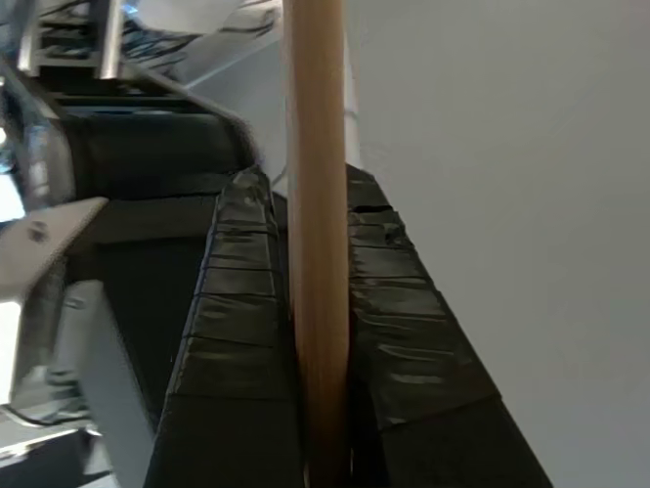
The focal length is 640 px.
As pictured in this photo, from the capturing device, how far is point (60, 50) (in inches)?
26.58

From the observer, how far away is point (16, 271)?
1.112 feet

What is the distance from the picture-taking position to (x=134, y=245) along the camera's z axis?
0.380 m

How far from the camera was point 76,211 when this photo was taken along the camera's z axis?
0.377 meters

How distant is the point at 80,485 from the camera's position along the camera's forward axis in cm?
99.0

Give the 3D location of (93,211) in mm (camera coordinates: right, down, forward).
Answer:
(-146, -20, 382)

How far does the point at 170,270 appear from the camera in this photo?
1.254 ft

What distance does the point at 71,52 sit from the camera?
2.232 ft

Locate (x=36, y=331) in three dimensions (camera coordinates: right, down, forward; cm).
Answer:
(-18.2, 5.5, 38.1)

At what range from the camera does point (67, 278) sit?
1.183 ft

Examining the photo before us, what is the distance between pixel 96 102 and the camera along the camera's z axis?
20.64 inches

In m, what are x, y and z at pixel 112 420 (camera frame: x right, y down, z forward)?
(-0.131, 0.108, 0.378)
